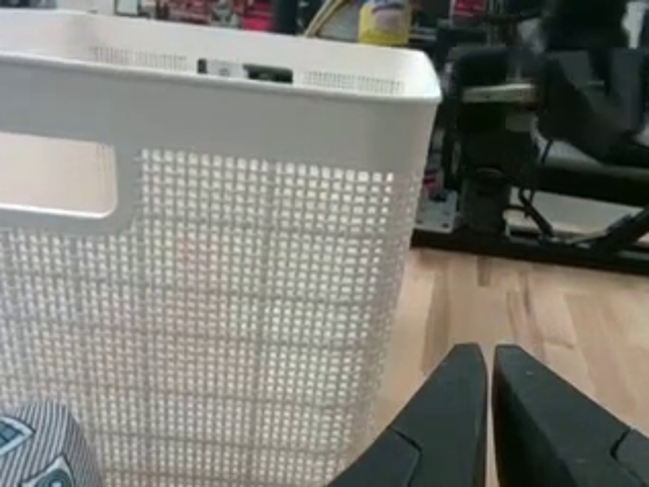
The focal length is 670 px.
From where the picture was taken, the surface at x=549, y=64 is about 42.2 cm away.
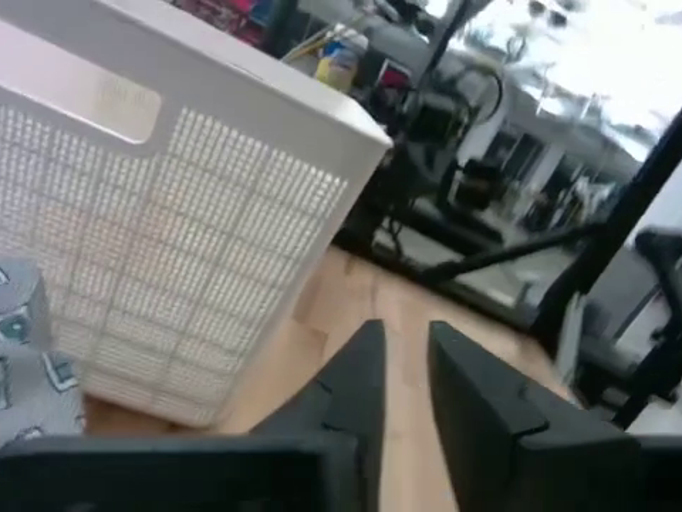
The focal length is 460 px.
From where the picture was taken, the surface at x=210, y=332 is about 24.1 cm away.
